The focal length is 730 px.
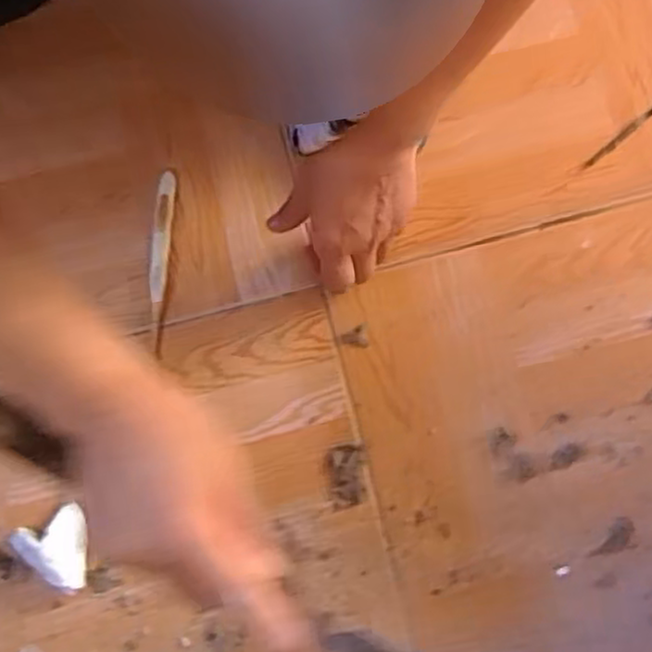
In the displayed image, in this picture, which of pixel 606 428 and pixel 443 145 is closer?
pixel 606 428

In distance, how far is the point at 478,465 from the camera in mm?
556

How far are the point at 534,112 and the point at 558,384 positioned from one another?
23.1 centimetres

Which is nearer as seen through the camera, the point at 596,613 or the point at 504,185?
the point at 596,613

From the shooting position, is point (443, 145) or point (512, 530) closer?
point (512, 530)

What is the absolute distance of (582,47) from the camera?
0.596 metres

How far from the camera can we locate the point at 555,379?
563 mm

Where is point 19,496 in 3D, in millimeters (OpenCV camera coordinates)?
(-228, 126, 579)

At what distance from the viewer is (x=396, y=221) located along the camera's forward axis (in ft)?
1.718

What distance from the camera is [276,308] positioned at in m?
0.590

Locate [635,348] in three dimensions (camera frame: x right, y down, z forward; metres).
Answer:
(0.244, 0.017, 0.561)

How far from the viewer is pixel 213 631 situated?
1.832 feet

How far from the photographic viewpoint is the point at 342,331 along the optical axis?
0.582 meters

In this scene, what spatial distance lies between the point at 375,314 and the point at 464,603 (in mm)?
220

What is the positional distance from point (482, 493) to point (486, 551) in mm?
41

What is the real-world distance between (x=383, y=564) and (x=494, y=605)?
84mm

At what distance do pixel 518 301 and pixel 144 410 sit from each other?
1.025 feet

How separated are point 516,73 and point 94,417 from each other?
44.8 centimetres

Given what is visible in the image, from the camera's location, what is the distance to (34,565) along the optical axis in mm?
559

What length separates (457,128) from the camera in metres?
0.609

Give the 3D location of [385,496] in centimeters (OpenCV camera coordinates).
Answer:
(4.6, 12.7, 56.1)
